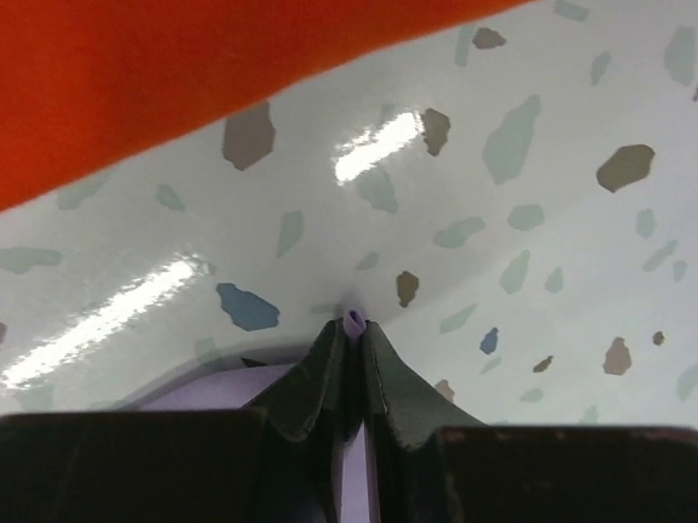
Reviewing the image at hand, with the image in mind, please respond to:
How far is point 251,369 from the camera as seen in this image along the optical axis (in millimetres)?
153

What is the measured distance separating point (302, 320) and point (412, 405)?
0.072 metres

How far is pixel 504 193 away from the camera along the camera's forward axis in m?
0.142

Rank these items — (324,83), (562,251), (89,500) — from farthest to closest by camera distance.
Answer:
(562,251), (324,83), (89,500)

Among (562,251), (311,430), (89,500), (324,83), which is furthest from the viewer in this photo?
(562,251)

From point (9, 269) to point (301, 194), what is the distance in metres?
0.079

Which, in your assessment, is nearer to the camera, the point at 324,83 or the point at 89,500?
the point at 89,500

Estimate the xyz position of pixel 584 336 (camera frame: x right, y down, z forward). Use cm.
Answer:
(8.8, 2.8, 17.6)

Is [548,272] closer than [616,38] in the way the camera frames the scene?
No

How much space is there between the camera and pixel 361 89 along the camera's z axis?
0.121 m

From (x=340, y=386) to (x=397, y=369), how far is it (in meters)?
0.017

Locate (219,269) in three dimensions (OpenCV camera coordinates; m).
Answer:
(-0.037, 0.002, 0.136)

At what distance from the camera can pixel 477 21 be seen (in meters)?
0.119

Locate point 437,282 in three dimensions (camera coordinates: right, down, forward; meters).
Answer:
(0.028, 0.007, 0.152)

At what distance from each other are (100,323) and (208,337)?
1.19 inches

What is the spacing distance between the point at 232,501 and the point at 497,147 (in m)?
0.120

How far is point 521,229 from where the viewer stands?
5.88 inches

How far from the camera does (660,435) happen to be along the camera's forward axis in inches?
1.28

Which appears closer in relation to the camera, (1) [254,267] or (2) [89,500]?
(2) [89,500]

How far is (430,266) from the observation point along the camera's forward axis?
149mm

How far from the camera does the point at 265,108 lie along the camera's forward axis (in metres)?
0.119

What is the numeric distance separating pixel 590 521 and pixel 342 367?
0.333 ft

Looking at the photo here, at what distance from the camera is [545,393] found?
0.186 metres
